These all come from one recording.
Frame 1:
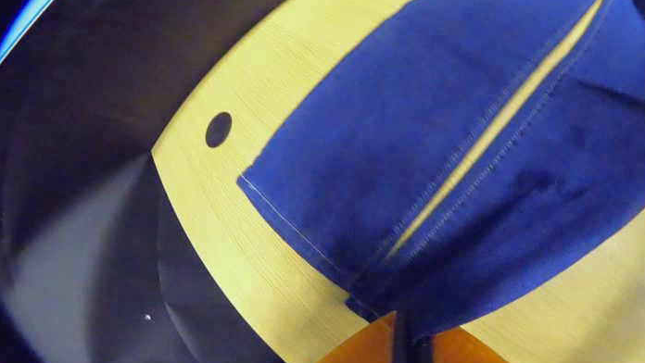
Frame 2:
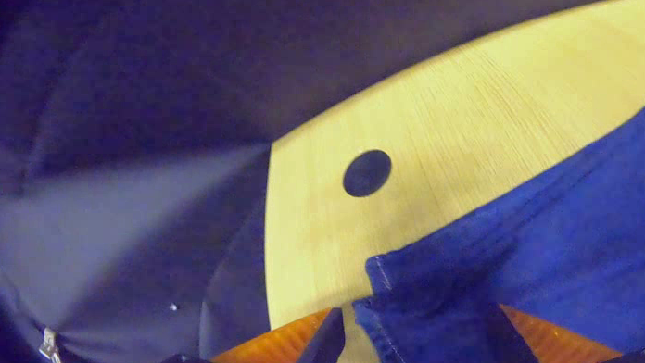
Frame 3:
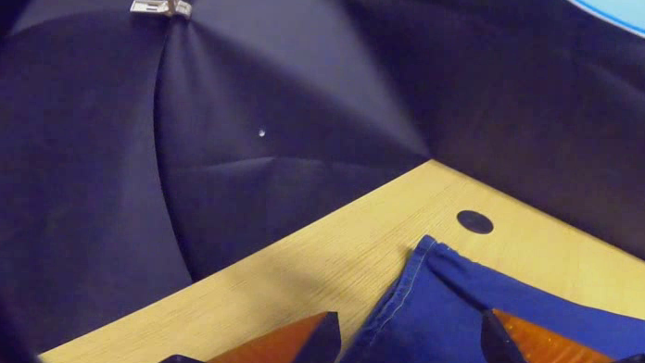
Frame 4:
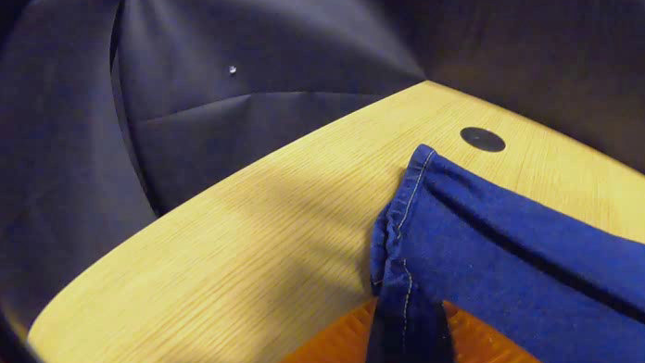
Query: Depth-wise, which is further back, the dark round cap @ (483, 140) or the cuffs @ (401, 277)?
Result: The dark round cap
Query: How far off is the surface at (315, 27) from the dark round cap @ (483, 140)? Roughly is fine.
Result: 298 mm
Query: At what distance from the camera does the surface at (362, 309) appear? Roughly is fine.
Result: 125 mm
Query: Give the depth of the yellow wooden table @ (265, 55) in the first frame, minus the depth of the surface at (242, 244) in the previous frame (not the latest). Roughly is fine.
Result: -124 mm
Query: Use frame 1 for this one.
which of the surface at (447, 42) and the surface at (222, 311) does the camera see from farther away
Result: The surface at (222, 311)
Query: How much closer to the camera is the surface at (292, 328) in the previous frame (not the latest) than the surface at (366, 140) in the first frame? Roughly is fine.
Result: 158 mm
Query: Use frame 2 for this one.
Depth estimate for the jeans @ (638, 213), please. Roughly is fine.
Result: 114 mm
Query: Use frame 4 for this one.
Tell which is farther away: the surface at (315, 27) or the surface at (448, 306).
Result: The surface at (315, 27)
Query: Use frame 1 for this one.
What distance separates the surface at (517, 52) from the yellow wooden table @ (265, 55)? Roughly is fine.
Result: 346 mm
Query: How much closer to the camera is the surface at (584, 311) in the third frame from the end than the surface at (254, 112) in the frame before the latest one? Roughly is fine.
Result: 374 mm
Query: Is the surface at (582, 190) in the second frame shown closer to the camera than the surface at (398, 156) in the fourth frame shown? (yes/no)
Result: Yes
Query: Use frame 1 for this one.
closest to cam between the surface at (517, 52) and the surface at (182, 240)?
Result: The surface at (517, 52)
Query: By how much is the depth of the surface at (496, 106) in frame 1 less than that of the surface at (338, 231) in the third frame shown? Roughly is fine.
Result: 76 mm
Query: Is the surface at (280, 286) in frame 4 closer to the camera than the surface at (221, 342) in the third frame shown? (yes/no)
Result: Yes
